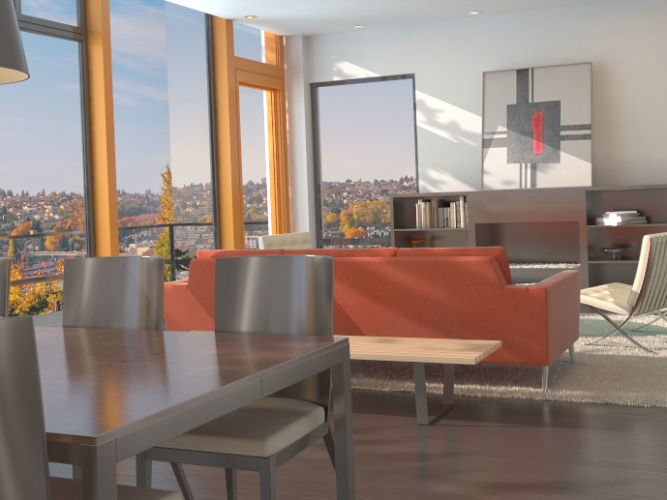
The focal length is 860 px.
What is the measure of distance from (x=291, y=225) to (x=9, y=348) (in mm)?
9046

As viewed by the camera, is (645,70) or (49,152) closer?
(49,152)

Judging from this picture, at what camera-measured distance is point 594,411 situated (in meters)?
4.44

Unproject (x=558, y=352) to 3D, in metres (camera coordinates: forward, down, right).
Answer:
(4.93, 0.59, 1.30)

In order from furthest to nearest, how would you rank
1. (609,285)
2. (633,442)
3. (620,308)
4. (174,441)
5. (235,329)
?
1. (609,285)
2. (620,308)
3. (633,442)
4. (235,329)
5. (174,441)

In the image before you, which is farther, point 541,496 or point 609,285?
point 609,285

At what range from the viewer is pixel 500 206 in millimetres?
8895

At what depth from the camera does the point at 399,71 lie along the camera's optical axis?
32.9ft

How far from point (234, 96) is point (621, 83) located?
4.20 m

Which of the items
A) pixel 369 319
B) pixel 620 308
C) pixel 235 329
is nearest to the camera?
pixel 235 329

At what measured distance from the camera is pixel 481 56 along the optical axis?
9.55 meters

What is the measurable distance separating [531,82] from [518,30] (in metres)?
0.66

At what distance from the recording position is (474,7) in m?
9.04

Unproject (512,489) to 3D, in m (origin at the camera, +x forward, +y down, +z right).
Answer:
(3.37, 0.94, 0.70)

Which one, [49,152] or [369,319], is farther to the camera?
[49,152]

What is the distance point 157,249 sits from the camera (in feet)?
28.3

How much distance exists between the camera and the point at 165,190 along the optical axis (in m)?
8.75

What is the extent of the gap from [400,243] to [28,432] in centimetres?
802

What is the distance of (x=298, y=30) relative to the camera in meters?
10.1

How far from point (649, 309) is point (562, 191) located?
288 centimetres

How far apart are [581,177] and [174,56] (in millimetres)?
4405

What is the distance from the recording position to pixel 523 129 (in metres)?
9.15

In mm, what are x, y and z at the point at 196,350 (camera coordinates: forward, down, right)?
(2712, 309, -422)
